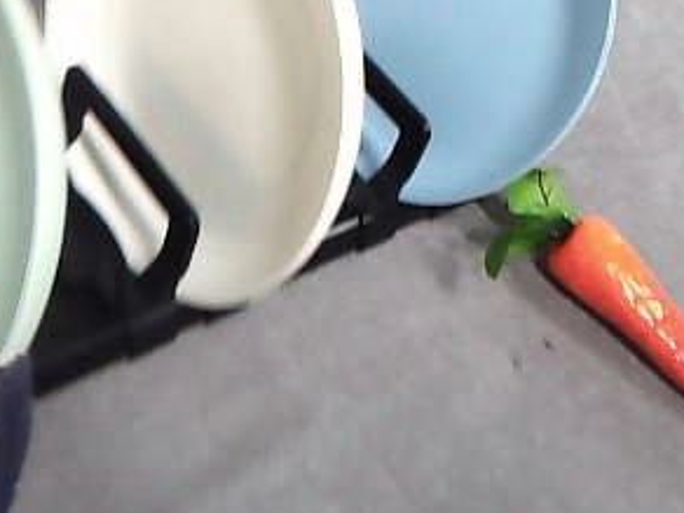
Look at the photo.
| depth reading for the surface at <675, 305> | 0.549 m |
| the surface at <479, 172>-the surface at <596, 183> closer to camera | The surface at <479, 172> |
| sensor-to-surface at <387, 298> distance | 0.541 m |
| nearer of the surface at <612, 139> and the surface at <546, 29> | The surface at <546, 29> |
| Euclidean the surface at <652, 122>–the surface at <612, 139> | 0.040 m |
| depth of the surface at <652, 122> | 0.683 m |
